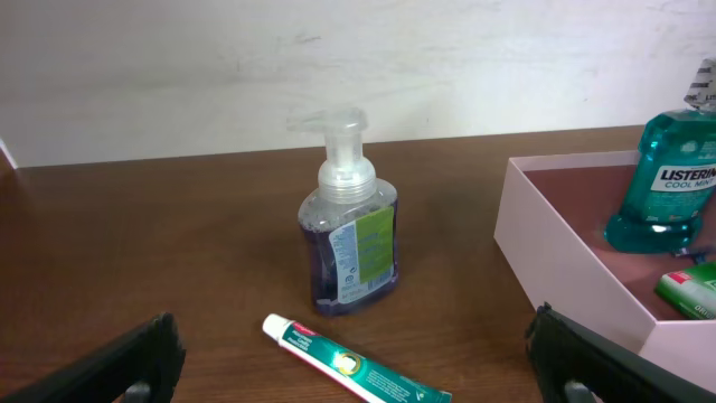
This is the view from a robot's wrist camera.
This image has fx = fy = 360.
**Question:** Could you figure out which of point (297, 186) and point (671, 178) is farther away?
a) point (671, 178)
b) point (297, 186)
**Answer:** b

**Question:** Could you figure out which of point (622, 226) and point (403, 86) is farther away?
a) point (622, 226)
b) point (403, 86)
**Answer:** b

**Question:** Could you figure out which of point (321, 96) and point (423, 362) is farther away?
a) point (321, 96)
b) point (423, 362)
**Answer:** a

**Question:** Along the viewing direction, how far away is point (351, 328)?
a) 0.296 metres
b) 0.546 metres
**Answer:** a

